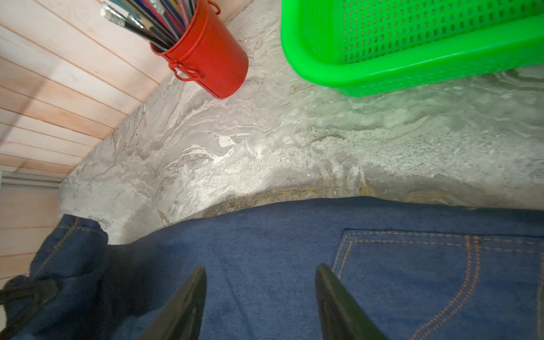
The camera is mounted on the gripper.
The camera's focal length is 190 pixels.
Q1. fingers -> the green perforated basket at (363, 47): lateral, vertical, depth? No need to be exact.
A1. Travel 12 centimeters right, 11 centimeters up and 21 centimeters forward.

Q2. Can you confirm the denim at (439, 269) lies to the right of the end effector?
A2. yep

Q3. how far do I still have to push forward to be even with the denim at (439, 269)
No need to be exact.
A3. Approx. 4 centimeters.

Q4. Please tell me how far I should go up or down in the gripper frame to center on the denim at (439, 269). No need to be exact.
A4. For the arm to point straight at the denim at (439, 269), its up/down shift in the tool frame is 5 centimeters down.

